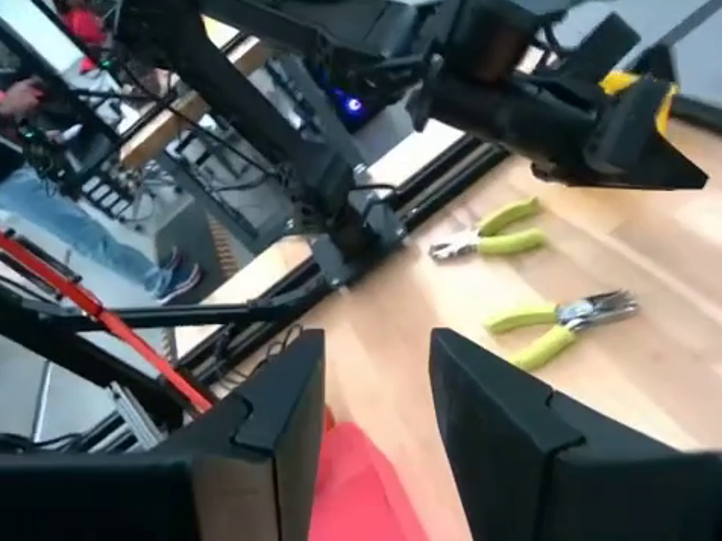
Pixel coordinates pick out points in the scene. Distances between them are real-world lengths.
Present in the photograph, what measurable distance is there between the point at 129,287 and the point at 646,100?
252.7 centimetres

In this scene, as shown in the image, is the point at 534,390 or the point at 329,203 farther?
the point at 329,203

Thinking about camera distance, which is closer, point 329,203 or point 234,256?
point 329,203

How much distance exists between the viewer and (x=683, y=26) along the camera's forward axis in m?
1.855

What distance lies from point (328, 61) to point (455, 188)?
0.313 meters

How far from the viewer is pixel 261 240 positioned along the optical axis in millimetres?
2126

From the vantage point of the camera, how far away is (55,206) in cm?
187.3

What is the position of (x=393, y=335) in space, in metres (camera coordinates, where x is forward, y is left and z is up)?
(0.575, -0.037, -0.076)

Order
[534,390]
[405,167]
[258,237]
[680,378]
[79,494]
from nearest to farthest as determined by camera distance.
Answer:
[79,494] → [534,390] → [680,378] → [405,167] → [258,237]

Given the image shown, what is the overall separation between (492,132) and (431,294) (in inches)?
9.72

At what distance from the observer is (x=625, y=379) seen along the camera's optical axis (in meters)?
0.418

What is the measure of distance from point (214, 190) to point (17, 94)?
755 mm

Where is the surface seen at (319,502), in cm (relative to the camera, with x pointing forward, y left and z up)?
(49.5, 4.3, -23.5)

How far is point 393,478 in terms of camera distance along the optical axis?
46.9 cm

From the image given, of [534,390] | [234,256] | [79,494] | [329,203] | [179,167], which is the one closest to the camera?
[79,494]

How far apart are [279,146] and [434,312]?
0.834ft

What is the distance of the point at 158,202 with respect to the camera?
3476mm

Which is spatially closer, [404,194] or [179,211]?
[404,194]

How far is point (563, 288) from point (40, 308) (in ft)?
1.885

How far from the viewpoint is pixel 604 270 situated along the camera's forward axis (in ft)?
1.601

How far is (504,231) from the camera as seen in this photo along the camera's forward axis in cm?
58.3

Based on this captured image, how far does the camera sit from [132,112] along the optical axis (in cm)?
191.6

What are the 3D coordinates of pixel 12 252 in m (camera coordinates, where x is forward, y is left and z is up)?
(0.462, 0.341, 0.018)
